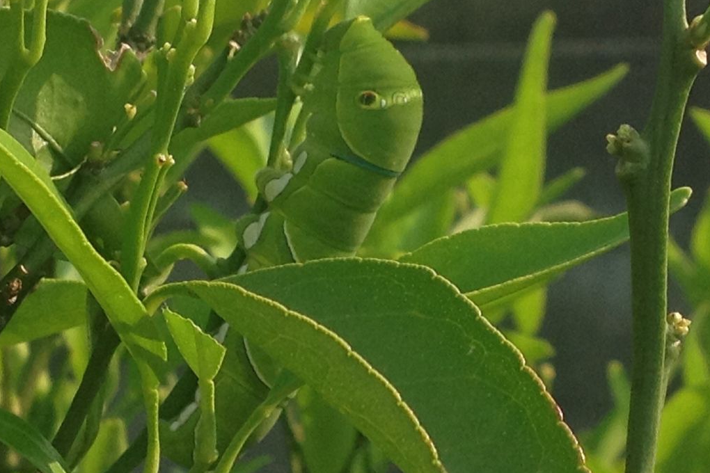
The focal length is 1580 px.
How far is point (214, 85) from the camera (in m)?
0.139
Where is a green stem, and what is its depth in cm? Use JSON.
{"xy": [162, 138], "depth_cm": 12.4}
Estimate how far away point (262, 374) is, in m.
0.151
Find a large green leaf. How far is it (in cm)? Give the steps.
Pixel: (523, 252)
Opposite edges: (402, 260), (685, 202)
Span in pixels = sqrt((685 - 402)^2 + (260 - 202)^2) = 289 px
True span ≈ 2.5 cm
Distance = focal length * true span / span in pixels = 1580 * 2.5 / 289 = 13.7 cm
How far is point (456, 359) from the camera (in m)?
0.117
